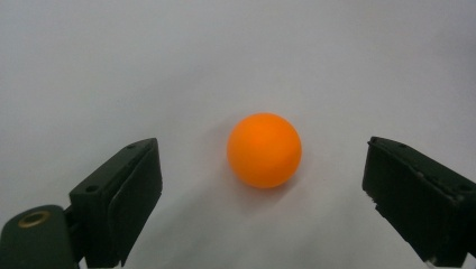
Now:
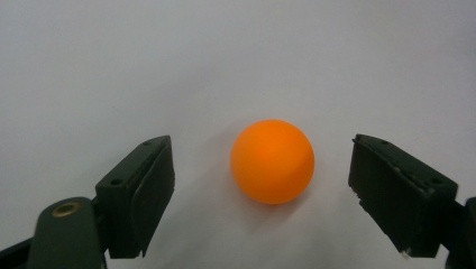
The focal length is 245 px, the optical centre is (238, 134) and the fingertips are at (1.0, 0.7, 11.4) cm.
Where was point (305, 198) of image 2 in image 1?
[294, 184]
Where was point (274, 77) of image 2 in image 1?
[268, 75]
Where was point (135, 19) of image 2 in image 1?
[135, 18]
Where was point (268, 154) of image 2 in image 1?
[261, 144]
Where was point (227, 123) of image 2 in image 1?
[223, 118]
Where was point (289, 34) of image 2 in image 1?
[282, 33]
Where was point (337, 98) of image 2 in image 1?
[329, 94]
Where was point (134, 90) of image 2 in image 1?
[132, 86]
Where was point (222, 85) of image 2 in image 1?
[218, 82]
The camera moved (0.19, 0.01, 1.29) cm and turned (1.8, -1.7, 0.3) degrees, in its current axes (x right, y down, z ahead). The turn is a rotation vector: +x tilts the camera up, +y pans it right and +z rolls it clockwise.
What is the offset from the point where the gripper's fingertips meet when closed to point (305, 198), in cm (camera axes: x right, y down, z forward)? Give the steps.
Same point in image 1: (294, 184)
Lens distortion: small
With the camera's turn undone = (294, 184) rotated by (-1.8, 1.7, -0.3) degrees = (302, 192)
Parallax in y = 192 − 198 = -6 px, too small to triangulate
Depth ≈ 12.9 cm
Right of the camera = (x − centre x) × depth / focal length = (305 − 238) × 12.9 / 245 = 3.5 cm
Down from the camera = (y − centre y) × depth / focal length = (198 − 134) × 12.9 / 245 = 3.4 cm
From the fingertips = (right, down, depth) − fingertips = (3.5, 3.4, 12.9) − (1.0, 0.7, 11.4) = (2.5, 2.7, 1.5) cm
Between the fingers? no
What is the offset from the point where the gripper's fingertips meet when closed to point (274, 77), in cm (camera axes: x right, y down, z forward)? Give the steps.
Same point in image 1: (268, 75)
Lens distortion: small
With the camera's turn undone = (268, 75) rotated by (-1.8, 1.7, -0.3) degrees = (275, 83)
Parallax in y = 83 − 77 = 6 px, too small to triangulate
Depth ≈ 17.3 cm
Right of the camera = (x − centre x) × depth / focal length = (274 − 238) × 17.3 / 245 = 2.5 cm
Down from the camera = (y − centre y) × depth / focal length = (77 − 134) × 17.3 / 245 = -4.0 cm
From the fingertips = (right, down, depth) − fingertips = (2.5, -4.0, 17.3) − (1.0, 0.7, 11.4) = (1.5, -4.7, 5.9) cm
Between the fingers? no
